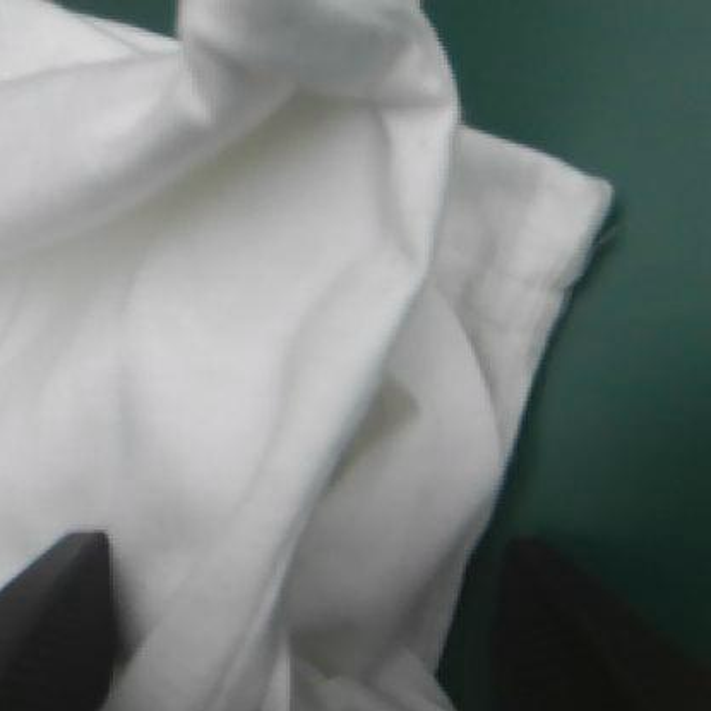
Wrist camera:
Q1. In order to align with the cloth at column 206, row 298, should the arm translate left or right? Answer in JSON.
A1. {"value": "left"}

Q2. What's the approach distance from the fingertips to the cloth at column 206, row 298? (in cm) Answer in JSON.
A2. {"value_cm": 3}

